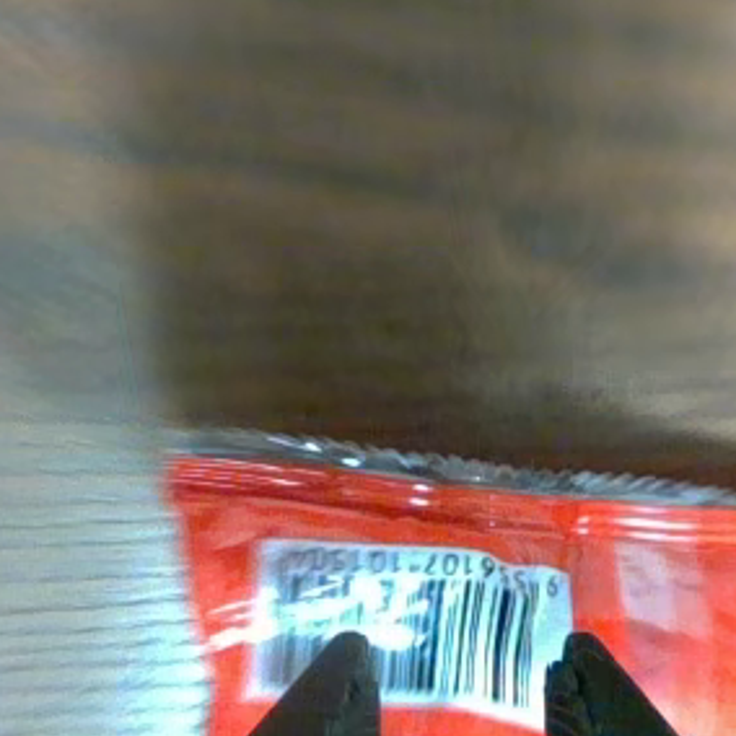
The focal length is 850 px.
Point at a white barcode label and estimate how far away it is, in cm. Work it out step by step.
Position in the image: (462, 618)
Opposite edges: (402, 704), (420, 547)
Size in the image = sqrt((420 - 402)^2 + (704 - 547)^2) = 158 px
Actual size: about 2.1 cm
Depth = focal length * actual size / size in the image = 850 * 2.1 / 158 = 11.3 cm
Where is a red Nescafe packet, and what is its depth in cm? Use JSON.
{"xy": [462, 558], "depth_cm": 11.3}
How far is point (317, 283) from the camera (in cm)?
12.7
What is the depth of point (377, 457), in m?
0.124
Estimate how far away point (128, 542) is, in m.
0.129
